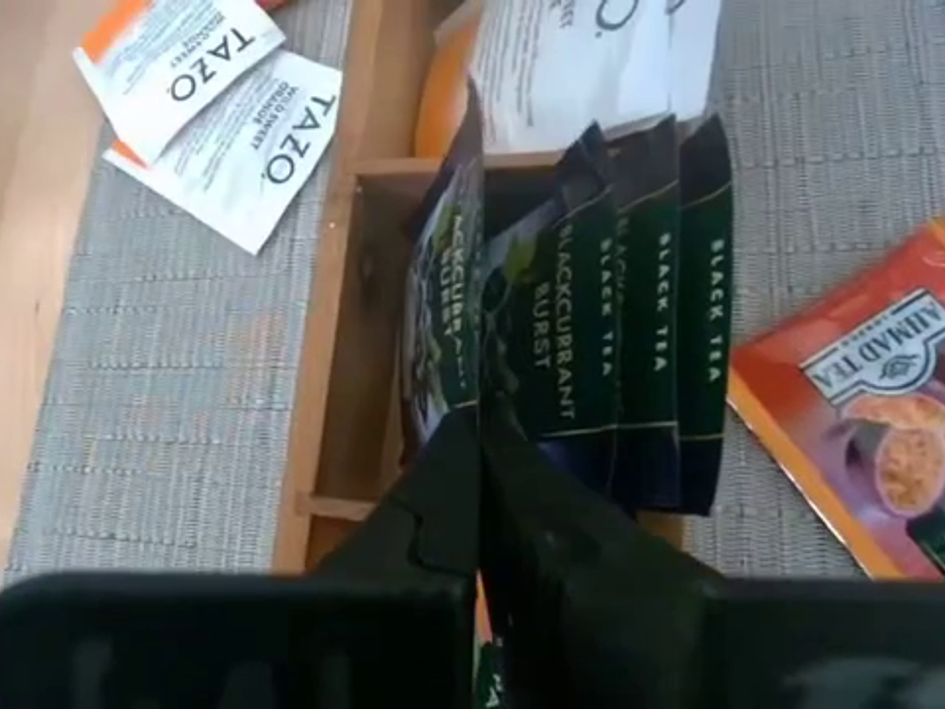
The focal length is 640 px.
Suppose the image is cut down the middle and the two halves trade places. Would the red-orange sachet at (x=888, y=386) then sit in the right-hand half?
No.
Suppose the dark green-printed tea sachet at (x=703, y=306) is dragged straight away from the red-orange sachet at (x=888, y=386). Which way does it move in the camera's view, left or right?
Left.
